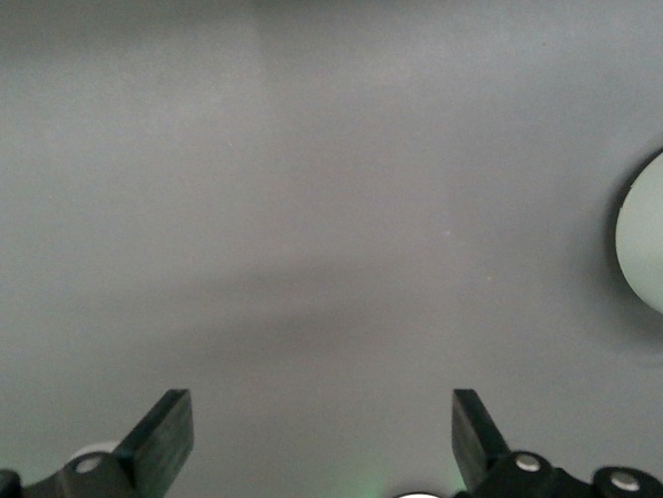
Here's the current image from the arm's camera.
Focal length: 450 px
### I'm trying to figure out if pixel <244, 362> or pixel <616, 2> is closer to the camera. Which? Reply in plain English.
For pixel <244, 362> versus pixel <616, 2>, closer to the camera is pixel <616, 2>.

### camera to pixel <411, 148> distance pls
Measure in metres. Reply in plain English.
The range from the camera to pixel <411, 148> is 0.562 m.

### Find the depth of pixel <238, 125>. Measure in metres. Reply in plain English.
The range from the camera to pixel <238, 125> is 0.575 m.

